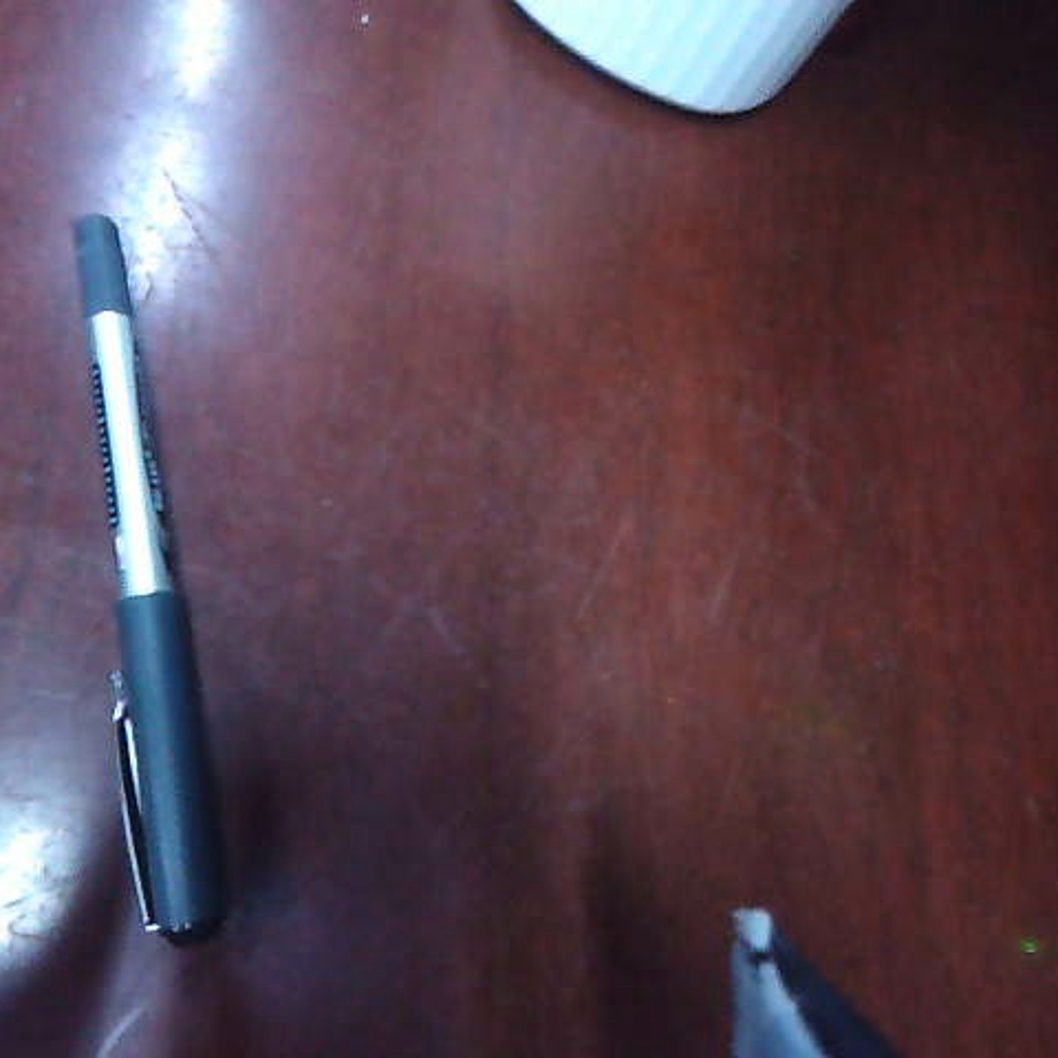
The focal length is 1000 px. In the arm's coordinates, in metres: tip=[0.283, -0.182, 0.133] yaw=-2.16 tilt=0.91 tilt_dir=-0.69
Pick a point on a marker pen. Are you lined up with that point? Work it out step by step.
Marker pen: pixel (144, 596)
Spot straight below the gripper: (316, 940)
Gap right in the picture ≈ -0.036 m
Gap up in the picture ≈ 0.057 m
Picture right, in the arm's axes = (cos(yaw), sin(yaw)) = (cos(-2.16), sin(-2.16)) = (-0.556, -0.831)
Picture up, in the arm's axes = (-sin(yaw), cos(yaw)) = (0.831, -0.556)
Move = gap right × picture right + gap up × picture up = -0.036 × (-0.556, -0.831) + 0.057 × (0.831, -0.556) = (0.067, -0.002) m
New position = tip + move = (0.283, -0.182) + (0.067, -0.002) = (0.350, -0.184) m
Distance to move = √(0.067² + (-0.002)²) = 0.067 m
Lined up (within 0.02 m)? 0.067 ≥ 0.02, so no
